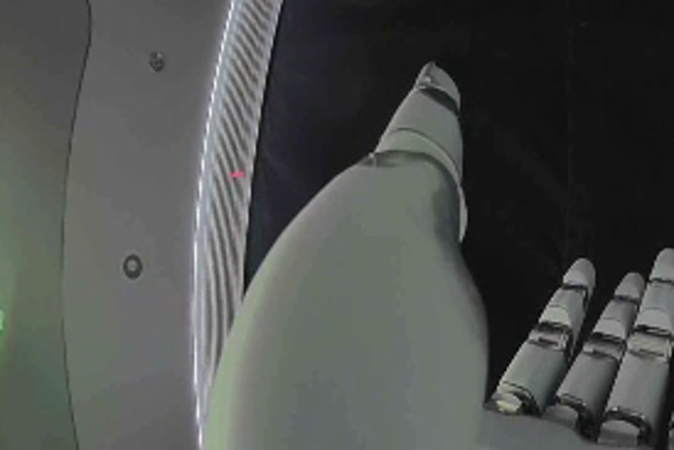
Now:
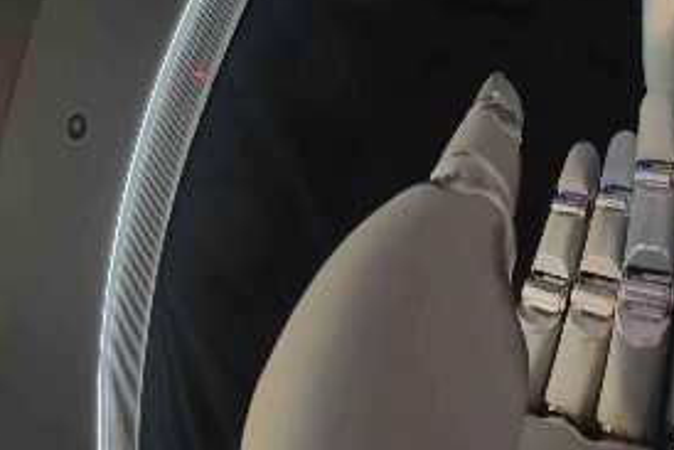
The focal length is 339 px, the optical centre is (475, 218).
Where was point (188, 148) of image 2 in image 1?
[244, 246]
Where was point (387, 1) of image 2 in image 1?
[396, 34]
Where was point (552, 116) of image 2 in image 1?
[596, 88]
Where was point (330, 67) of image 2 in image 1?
[358, 121]
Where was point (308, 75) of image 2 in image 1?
[339, 136]
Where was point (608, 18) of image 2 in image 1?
out of view
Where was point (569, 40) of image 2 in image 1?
[592, 0]
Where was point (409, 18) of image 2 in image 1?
[423, 42]
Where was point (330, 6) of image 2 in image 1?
[343, 61]
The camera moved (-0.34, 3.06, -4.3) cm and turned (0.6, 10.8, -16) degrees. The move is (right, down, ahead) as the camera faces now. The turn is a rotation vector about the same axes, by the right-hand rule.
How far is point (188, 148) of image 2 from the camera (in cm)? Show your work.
Match in image 1: (244, 246)
Lens distortion: too large to triangulate
Depth by eye ≈ 102.6 cm
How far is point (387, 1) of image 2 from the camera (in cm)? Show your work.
Match in image 1: (396, 34)
Lens distortion: too large to triangulate
Depth by eye ≈ 78.1 cm
